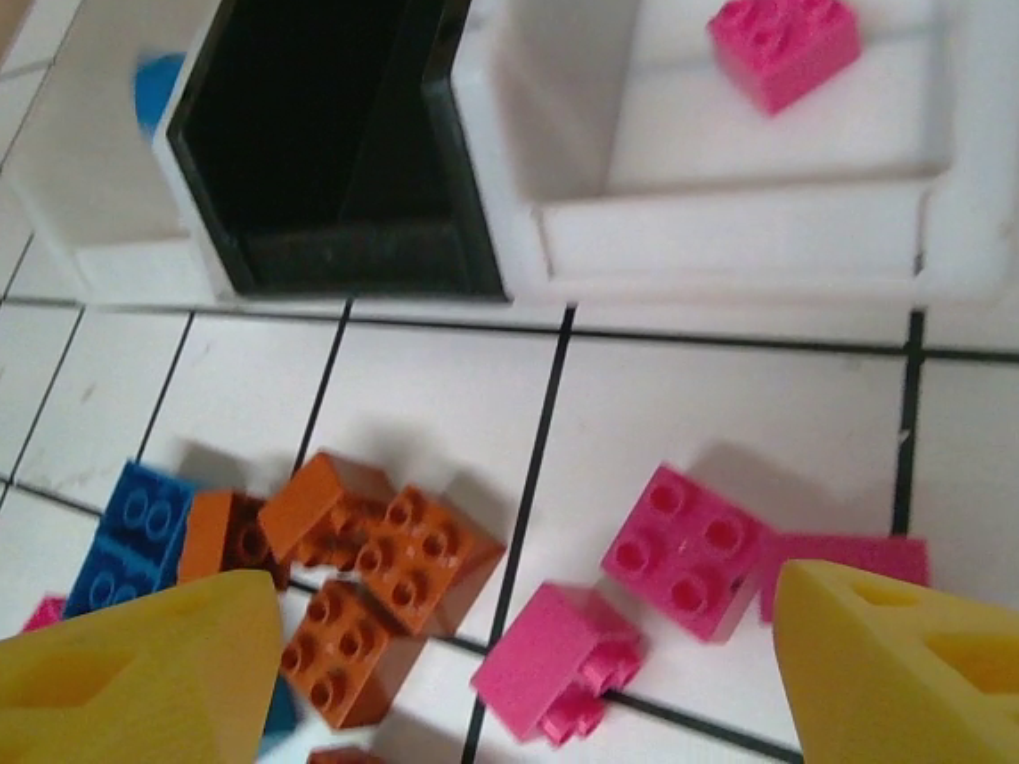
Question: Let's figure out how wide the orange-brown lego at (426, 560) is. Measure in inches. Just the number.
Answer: 1.5

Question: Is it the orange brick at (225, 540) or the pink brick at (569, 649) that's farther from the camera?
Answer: orange brick

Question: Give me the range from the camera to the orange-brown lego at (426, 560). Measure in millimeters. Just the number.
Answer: 198

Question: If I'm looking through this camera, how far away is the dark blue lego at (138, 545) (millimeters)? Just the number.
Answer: 266

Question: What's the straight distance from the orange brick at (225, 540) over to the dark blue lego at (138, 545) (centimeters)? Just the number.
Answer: 6.2

